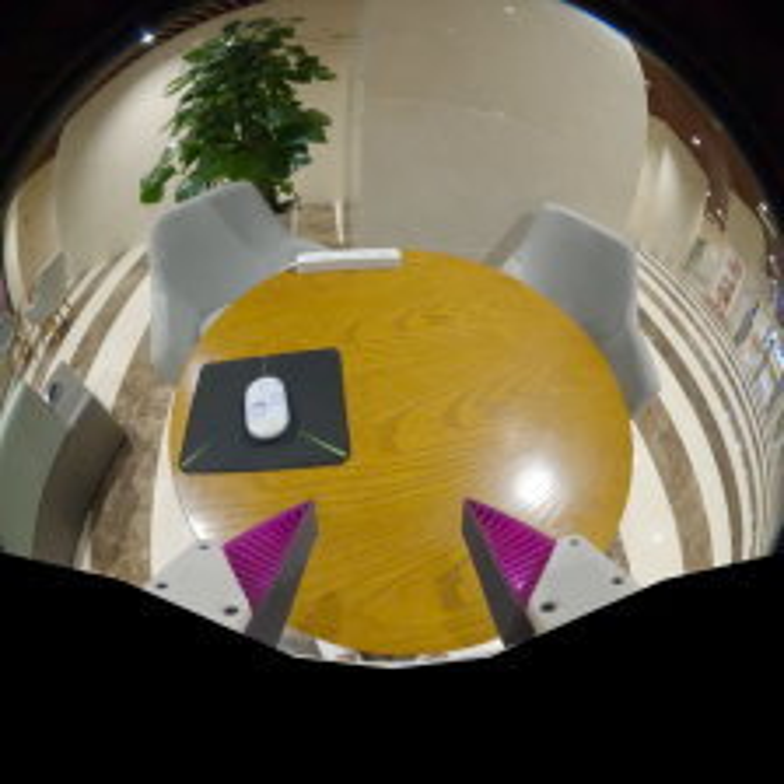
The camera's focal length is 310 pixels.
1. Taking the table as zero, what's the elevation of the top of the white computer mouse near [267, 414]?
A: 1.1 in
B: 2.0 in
A: 1.1 in
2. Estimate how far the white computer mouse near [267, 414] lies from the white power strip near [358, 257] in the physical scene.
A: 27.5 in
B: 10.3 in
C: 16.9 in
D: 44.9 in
C: 16.9 in
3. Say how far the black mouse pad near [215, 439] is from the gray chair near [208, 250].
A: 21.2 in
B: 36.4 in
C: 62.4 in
B: 36.4 in
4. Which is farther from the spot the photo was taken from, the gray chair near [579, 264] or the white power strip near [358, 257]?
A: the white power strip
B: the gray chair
B: the gray chair
